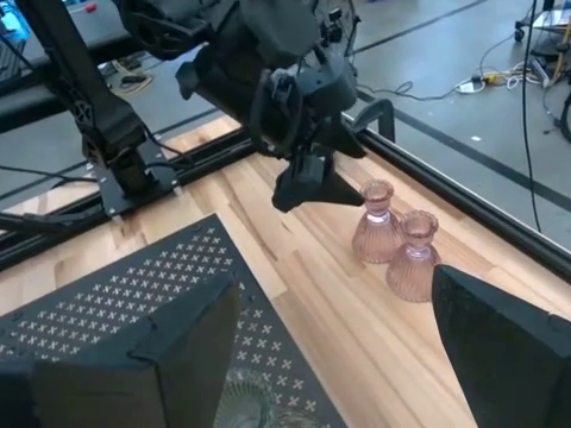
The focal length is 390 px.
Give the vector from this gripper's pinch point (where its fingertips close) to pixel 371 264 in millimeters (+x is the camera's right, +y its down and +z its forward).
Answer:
(93, 44, 370)

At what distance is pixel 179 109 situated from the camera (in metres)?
2.922

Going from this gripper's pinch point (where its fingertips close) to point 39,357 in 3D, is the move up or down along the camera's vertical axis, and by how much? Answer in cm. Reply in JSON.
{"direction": "down", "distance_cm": 9.3}

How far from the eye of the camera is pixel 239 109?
1.198 feet

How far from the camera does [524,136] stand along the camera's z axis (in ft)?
6.389

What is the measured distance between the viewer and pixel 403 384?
0.366 meters

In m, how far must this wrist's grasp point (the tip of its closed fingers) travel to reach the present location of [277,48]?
0.229

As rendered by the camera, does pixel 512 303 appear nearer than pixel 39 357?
Yes

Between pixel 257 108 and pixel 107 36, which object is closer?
pixel 257 108

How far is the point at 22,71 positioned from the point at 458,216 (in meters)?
1.210

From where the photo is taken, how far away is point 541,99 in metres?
2.170

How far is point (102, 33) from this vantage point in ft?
3.371

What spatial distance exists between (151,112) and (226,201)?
2659 millimetres

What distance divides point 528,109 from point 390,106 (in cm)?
190.3

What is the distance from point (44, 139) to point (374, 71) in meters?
2.426

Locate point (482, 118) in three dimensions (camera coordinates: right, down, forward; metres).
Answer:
(1.123, -0.546, 2.139)

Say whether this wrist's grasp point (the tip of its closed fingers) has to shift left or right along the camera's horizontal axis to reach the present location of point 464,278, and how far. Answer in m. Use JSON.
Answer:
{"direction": "right", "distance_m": 0.029}

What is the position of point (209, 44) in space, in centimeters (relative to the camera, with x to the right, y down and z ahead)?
(-6.5, -14.6, 33.5)

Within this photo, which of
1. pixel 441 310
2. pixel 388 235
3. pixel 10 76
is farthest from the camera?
pixel 10 76

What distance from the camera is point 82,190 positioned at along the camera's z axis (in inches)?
28.96

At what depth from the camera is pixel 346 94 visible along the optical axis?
0.351 meters

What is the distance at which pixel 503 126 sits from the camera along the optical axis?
6.700ft

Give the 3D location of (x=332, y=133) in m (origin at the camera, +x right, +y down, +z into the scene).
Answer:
(0.054, -0.092, 0.441)

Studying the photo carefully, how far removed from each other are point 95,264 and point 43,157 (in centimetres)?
242.6

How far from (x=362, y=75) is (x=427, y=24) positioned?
3.440 feet

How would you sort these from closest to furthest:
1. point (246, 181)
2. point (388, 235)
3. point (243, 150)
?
point (388, 235) → point (246, 181) → point (243, 150)

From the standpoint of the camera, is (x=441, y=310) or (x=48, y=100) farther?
(x=48, y=100)
